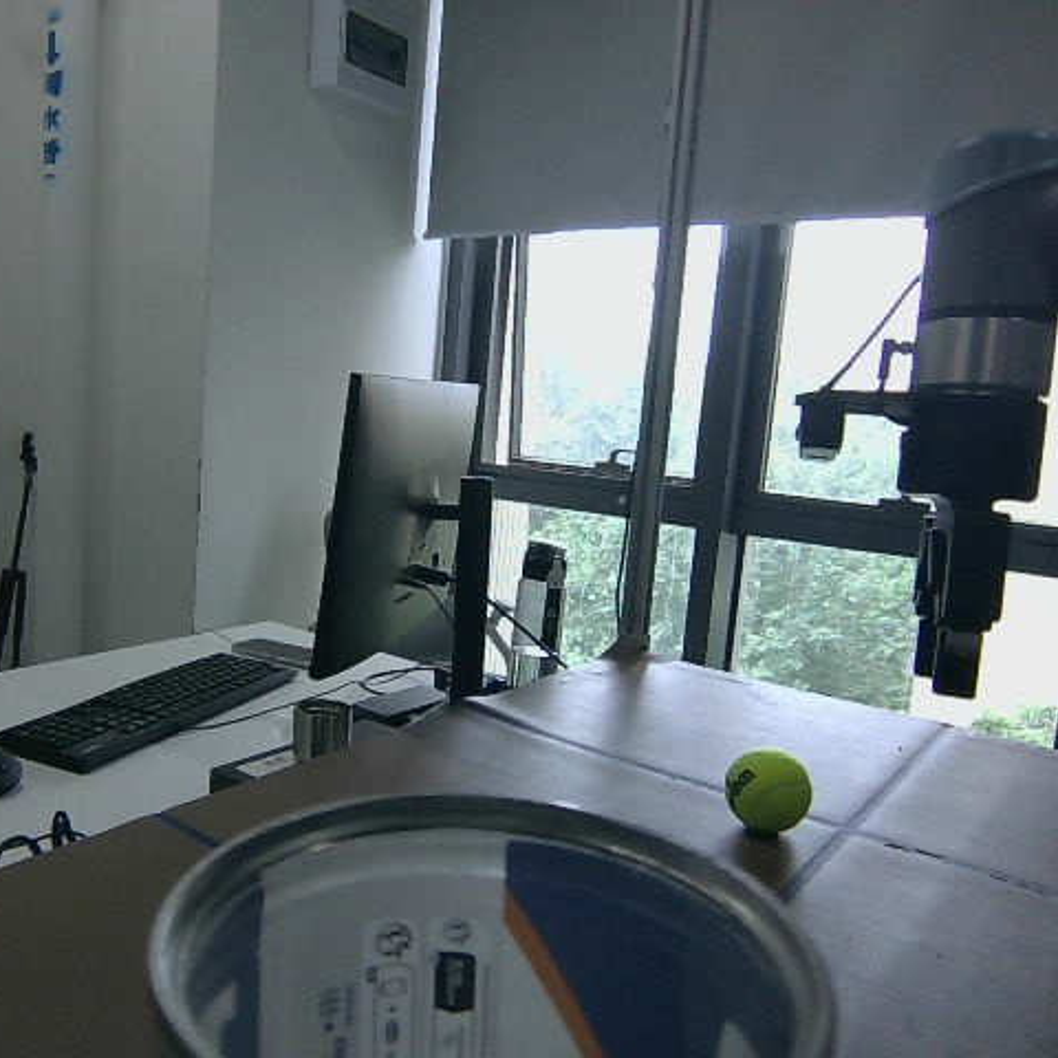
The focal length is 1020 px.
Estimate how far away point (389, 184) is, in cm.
286.0
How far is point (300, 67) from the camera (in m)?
2.537
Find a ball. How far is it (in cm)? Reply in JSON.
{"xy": [770, 783], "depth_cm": 80.9}
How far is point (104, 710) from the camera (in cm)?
127.6
